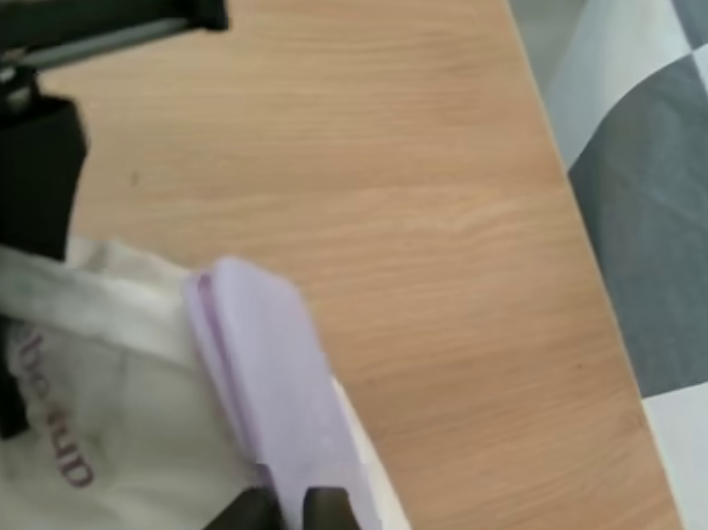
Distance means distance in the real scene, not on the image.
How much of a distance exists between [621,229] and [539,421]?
0.392 ft

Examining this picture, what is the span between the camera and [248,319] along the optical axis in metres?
0.141

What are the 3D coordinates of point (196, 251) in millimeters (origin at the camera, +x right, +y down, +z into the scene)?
(-61, -5, 265)

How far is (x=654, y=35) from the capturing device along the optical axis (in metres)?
0.353

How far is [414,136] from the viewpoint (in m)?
0.338

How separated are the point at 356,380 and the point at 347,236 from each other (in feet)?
0.213

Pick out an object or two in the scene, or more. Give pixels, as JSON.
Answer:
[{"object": "lilac lid", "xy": [265, 379]}]

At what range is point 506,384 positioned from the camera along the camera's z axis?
12.17 inches

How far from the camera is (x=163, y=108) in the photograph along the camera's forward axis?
0.282 metres

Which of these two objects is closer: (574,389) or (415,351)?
(415,351)

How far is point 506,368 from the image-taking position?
313mm

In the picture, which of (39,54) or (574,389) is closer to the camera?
(39,54)

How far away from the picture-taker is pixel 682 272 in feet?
1.108

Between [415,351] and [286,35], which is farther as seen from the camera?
[286,35]

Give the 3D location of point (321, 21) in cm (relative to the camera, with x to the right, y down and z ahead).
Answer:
(-1.5, -11.6, 33.8)

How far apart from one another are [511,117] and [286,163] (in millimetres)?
143

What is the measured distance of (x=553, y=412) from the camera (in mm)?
315

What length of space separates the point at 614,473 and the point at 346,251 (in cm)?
17.1
